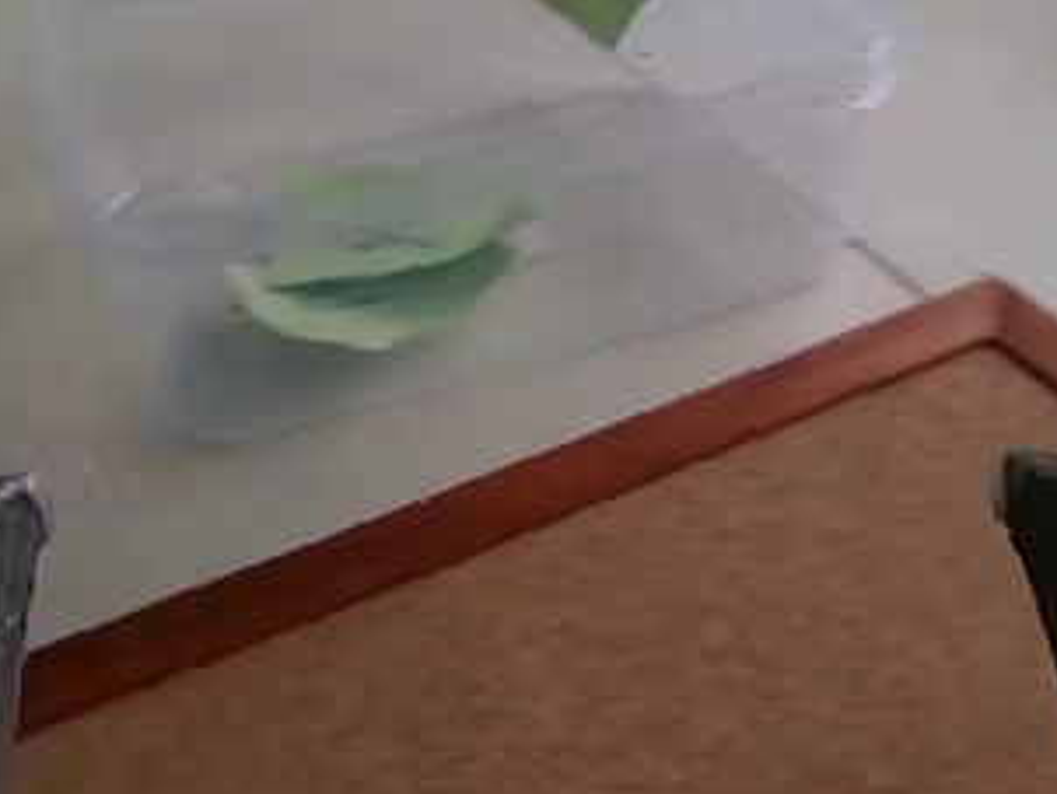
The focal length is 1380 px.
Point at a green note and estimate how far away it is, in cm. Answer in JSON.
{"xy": [369, 313], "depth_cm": 32.0}
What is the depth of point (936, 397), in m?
0.307
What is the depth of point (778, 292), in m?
0.338
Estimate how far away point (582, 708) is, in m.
0.244
